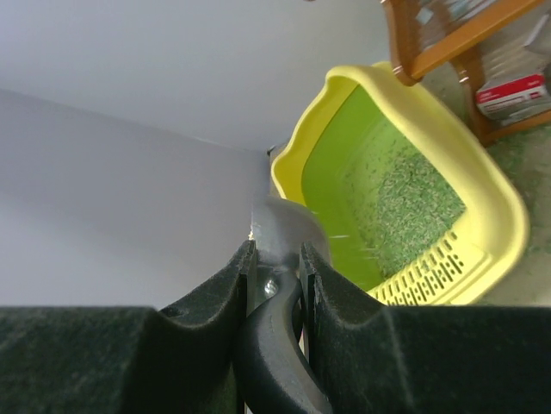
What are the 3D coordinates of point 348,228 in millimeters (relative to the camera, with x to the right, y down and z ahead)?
(122, 30, 616)

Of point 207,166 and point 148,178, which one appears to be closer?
point 148,178

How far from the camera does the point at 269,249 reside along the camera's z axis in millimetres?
146

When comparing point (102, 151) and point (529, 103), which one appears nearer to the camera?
point (529, 103)

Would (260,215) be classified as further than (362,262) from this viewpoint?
No

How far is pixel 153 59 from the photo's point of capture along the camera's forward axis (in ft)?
2.026

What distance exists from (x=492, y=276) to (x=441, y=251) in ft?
0.196

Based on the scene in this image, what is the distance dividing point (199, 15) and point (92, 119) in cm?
40.7

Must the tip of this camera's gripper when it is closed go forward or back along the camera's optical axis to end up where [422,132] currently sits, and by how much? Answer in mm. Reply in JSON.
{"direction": "forward", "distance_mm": 215}

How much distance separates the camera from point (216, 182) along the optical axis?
0.898 metres

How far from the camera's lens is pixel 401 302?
403mm

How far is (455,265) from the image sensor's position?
0.353m

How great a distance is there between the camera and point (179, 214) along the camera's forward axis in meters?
0.824

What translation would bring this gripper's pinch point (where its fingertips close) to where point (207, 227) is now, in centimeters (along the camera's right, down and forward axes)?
(-18.4, 2.4, 70.4)

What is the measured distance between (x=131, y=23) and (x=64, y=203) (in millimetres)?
391

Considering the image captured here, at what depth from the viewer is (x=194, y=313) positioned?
0.075 metres

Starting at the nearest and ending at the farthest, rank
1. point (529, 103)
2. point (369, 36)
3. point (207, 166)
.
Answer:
1. point (529, 103)
2. point (369, 36)
3. point (207, 166)

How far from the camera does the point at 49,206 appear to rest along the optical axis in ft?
2.255

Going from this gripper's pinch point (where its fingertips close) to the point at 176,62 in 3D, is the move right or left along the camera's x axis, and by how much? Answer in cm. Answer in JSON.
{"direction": "left", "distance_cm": 19.5}

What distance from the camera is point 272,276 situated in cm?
13.4

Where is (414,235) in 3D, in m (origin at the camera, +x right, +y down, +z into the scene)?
(0.195, 0.036, 0.494)

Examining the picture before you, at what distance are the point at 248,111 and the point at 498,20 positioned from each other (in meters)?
0.571

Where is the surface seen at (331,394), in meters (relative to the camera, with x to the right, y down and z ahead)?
(0.010, 0.038, 0.070)

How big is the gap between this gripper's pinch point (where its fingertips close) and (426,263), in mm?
294

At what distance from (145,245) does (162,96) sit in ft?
1.089

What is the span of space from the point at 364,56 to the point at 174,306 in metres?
0.638

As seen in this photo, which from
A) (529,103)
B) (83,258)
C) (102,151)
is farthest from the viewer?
(102,151)
